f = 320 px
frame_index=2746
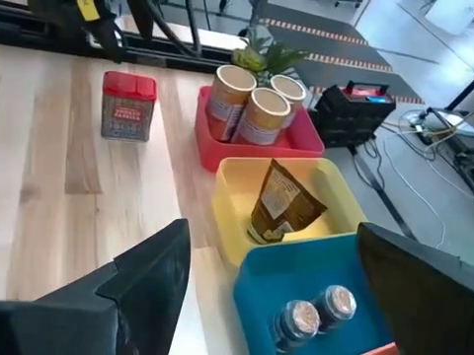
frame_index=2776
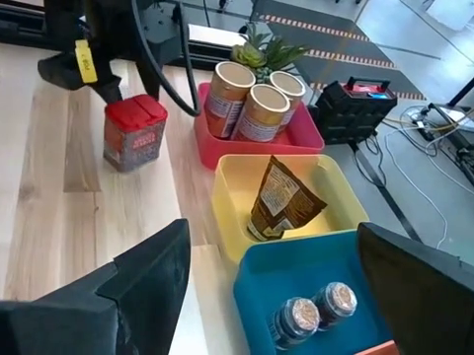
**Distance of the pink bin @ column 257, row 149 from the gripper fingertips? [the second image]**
Approx. 358 mm.

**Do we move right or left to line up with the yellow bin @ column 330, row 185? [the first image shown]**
Right.

